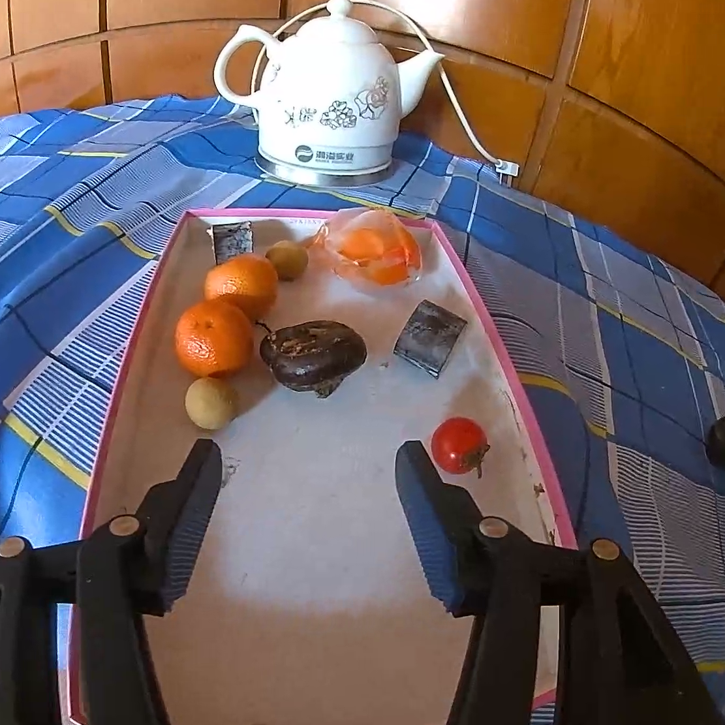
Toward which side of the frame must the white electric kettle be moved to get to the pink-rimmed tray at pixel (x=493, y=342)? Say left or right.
Right
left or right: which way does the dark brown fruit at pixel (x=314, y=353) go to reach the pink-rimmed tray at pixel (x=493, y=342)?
Right
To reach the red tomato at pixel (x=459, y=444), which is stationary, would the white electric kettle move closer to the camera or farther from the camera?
Closer
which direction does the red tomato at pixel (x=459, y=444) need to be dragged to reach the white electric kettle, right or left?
Left
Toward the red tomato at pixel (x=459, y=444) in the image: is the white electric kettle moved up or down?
Down
